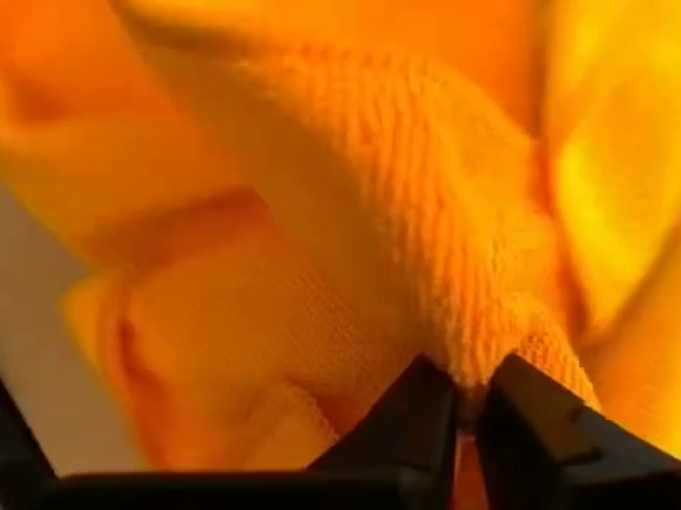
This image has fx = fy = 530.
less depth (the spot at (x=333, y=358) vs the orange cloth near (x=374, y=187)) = orange cloth near (x=374, y=187)
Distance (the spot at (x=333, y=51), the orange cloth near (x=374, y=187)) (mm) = 26
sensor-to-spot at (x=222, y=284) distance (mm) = 123
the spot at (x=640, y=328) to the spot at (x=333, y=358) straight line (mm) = 70
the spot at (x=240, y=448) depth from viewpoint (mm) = 126
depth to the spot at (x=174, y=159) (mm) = 124
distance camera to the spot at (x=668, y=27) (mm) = 104
